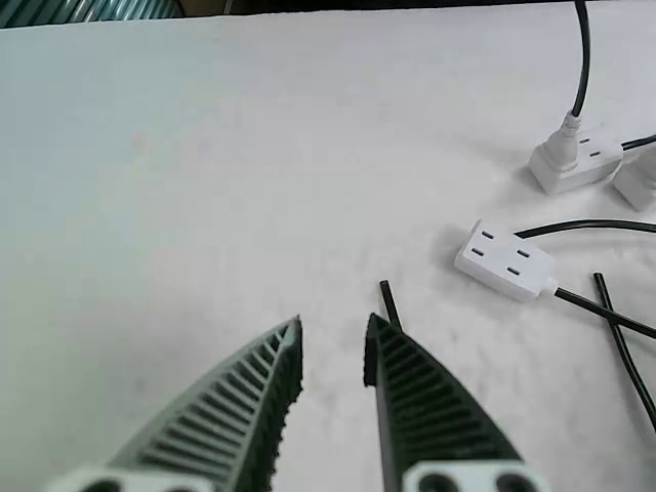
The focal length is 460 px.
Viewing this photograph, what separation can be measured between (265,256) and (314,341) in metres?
0.057

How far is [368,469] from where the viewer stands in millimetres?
219

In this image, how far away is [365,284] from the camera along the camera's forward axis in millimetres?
257

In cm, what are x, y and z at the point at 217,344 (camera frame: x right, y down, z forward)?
(-5.4, 5.6, 25.0)

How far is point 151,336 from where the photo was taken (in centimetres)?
25.5

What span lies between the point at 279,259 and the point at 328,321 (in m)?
0.046

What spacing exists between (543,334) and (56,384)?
0.837 feet

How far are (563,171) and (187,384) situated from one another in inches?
9.28

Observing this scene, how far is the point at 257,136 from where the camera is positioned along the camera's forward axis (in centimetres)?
30.9

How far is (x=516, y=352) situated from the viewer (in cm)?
23.5

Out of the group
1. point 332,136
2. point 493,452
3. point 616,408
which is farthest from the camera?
point 332,136

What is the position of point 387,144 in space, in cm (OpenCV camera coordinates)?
(4.4, -6.1, 29.5)

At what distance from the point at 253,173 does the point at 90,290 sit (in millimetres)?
118

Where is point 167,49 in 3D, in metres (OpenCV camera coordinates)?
(-0.117, -0.148, 0.363)

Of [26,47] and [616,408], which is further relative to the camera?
[26,47]

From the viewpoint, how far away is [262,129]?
31.1 cm

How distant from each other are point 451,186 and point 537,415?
0.429ft

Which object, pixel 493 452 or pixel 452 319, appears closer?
pixel 493 452

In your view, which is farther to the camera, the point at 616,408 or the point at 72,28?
the point at 72,28

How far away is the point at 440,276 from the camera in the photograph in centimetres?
25.5

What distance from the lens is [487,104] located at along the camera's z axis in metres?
0.301

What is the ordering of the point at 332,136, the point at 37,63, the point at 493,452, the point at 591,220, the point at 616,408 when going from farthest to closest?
the point at 37,63
the point at 332,136
the point at 591,220
the point at 616,408
the point at 493,452

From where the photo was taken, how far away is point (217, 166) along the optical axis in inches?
11.88
